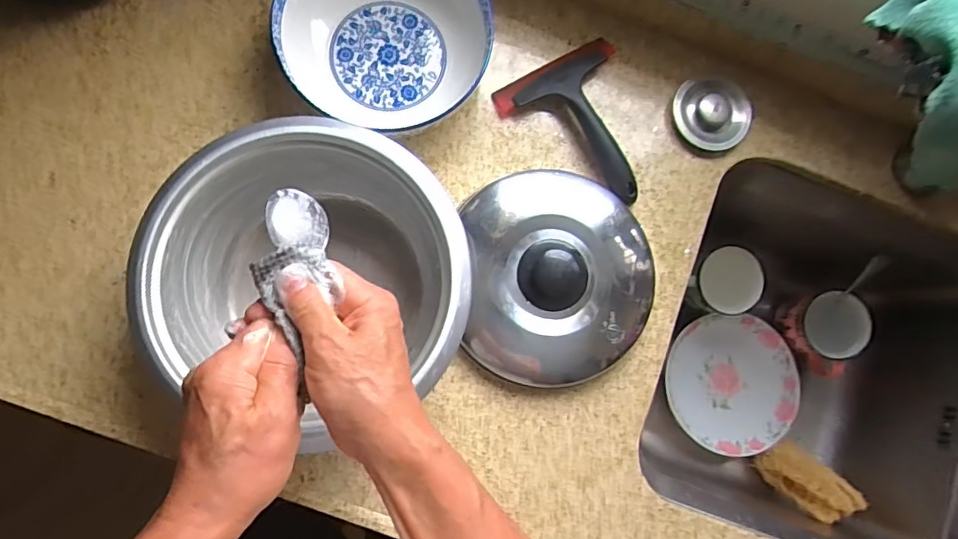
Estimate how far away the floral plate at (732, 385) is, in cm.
76.5
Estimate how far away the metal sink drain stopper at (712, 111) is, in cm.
59.2
